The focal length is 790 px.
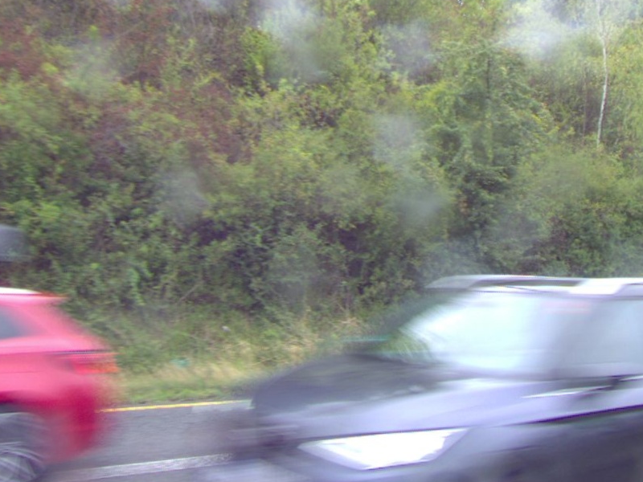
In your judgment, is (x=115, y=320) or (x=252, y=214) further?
(x=252, y=214)

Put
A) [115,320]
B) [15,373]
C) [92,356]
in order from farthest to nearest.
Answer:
1. [115,320]
2. [92,356]
3. [15,373]

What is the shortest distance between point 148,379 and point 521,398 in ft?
8.61

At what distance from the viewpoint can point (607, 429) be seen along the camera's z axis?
14.7 ft

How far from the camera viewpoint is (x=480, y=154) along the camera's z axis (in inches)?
683

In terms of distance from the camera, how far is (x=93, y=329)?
19.4 ft

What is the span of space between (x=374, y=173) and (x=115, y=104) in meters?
5.99

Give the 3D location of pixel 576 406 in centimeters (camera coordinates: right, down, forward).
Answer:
(138, 89, 456)

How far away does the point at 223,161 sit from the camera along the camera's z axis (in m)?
16.2

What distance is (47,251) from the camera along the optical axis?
18.7 feet

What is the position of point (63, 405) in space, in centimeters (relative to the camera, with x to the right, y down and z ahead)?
(-180, 110, 528)

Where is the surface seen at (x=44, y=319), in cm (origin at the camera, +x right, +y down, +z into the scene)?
(-201, 54, 551)

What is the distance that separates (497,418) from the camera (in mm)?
4934

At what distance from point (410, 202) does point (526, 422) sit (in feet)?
40.1

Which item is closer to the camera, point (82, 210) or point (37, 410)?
point (37, 410)

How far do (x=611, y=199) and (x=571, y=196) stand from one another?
132 cm

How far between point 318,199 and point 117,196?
4.07 meters

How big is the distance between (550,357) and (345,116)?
13.1 meters

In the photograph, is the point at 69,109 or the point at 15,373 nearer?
the point at 15,373

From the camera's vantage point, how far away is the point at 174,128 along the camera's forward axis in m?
14.4

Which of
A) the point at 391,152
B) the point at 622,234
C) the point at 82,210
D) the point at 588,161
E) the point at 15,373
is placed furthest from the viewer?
the point at 588,161

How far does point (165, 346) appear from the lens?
5.90m

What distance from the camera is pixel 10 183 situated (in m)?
11.9
